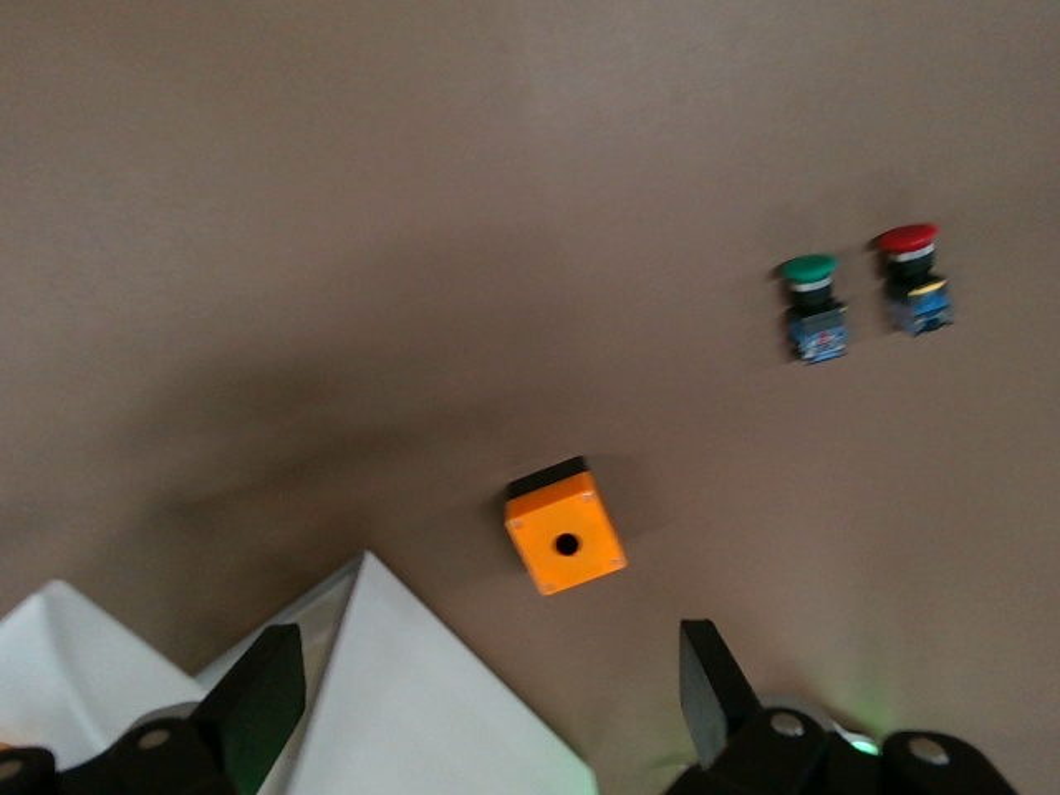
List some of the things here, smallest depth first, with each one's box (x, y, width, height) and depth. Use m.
white angular object: [262, 553, 336, 242], 0.466 m
green push button: [783, 253, 55, 32], 0.475 m
orange box: [505, 457, 121, 138], 0.501 m

